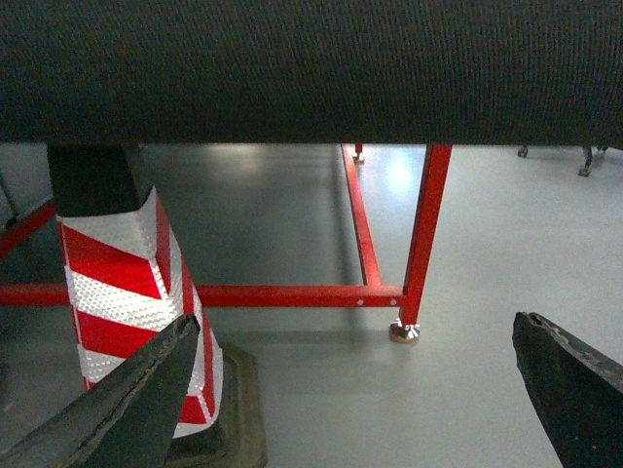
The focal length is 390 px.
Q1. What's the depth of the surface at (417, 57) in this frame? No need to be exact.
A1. The depth is 13 cm.

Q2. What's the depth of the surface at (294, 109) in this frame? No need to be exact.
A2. The depth is 15 cm.

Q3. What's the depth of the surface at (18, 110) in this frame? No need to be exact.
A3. The depth is 15 cm.

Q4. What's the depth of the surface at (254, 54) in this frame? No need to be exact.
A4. The depth is 13 cm.

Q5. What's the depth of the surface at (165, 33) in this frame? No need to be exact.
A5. The depth is 13 cm.

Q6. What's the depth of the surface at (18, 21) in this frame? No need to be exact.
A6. The depth is 13 cm.

